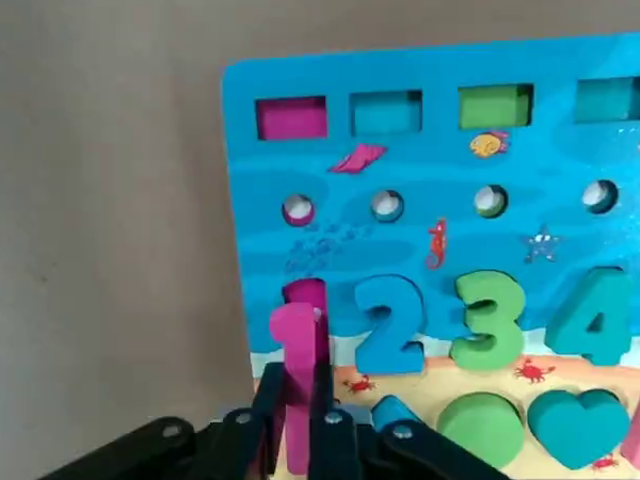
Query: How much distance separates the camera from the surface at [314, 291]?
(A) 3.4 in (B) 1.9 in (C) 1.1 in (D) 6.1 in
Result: D
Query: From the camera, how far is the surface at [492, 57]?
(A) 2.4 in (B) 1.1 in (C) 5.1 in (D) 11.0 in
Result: C
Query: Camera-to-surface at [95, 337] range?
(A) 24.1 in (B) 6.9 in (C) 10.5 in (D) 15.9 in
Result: B
